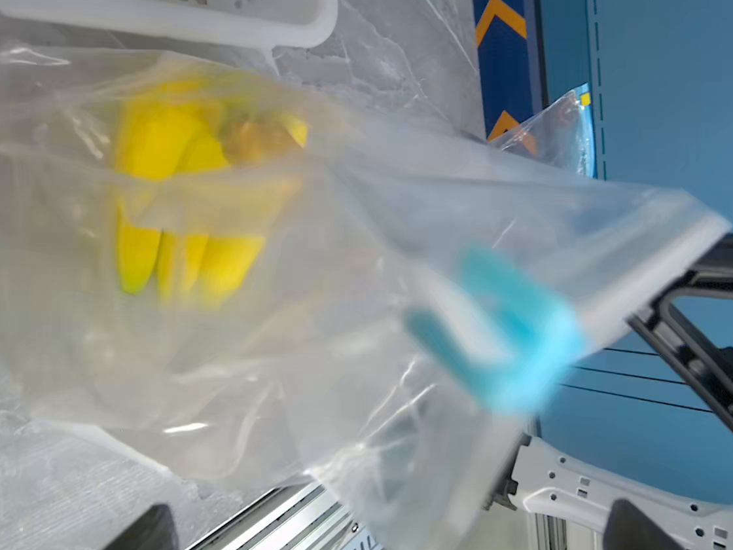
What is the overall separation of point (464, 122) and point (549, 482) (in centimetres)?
45.1

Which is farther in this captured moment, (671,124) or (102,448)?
(671,124)

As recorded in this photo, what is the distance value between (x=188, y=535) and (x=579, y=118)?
1.850ft

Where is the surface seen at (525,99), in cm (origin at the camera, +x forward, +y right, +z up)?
(68.9, 25.5, 26.3)

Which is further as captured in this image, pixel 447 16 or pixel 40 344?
pixel 447 16

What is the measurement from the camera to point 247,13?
0.372 meters

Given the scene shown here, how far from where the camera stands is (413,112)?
550mm

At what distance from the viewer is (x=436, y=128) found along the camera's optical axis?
0.583 meters

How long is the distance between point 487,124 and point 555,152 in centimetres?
23.6

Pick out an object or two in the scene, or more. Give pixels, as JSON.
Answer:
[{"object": "blue slider", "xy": [507, 335]}]

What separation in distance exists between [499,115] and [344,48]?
1.159 feet

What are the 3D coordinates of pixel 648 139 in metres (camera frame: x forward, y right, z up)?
(0.579, 0.387, 0.174)

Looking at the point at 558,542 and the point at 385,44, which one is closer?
the point at 385,44

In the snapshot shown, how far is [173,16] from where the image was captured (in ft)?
0.800

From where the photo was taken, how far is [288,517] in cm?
43.1

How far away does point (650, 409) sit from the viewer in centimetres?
65.0

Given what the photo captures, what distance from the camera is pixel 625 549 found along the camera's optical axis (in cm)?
8.6

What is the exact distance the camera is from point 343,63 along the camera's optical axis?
468 mm
